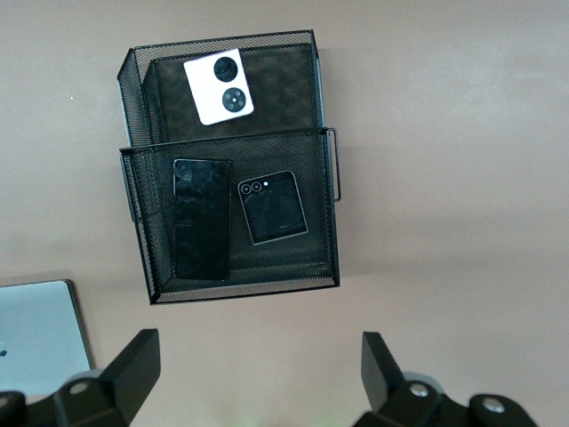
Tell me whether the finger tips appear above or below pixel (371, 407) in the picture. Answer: The finger tips appear above pixel (371, 407) in the picture.
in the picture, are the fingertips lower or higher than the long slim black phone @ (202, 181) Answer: In the picture, the fingertips appear lower than the long slim black phone @ (202, 181).
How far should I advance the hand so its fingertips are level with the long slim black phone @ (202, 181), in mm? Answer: Something like 274 mm.
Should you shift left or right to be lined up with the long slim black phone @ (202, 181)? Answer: Looks like left.
